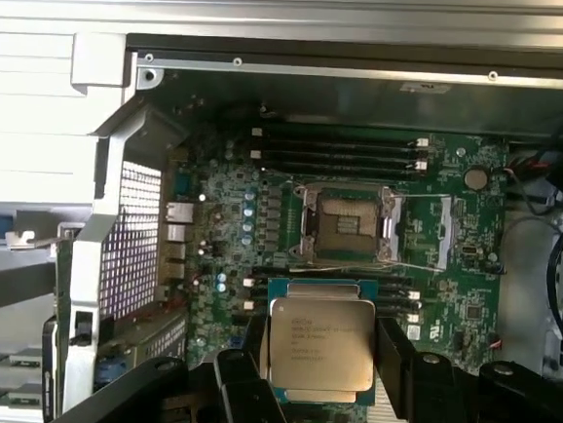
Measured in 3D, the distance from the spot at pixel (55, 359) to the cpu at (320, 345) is 27 cm.
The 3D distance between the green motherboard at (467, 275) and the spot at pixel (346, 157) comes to 16 cm.
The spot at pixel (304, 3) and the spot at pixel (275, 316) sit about 34 cm from each other.
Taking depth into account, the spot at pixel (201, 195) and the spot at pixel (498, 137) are 28 cm apart.
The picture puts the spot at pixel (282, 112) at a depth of 33 cm.
